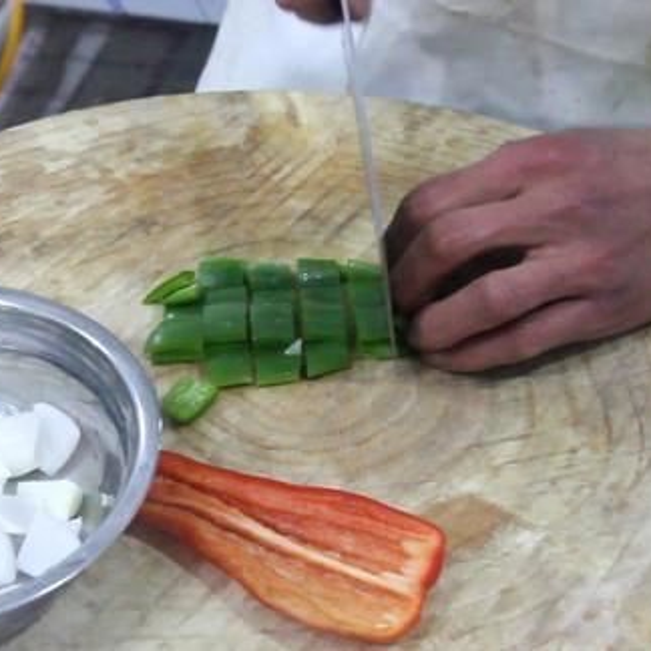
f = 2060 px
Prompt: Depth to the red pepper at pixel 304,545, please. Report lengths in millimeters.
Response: The depth is 685 mm.

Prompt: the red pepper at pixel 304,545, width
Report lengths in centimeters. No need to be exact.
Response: Close to 4 cm.

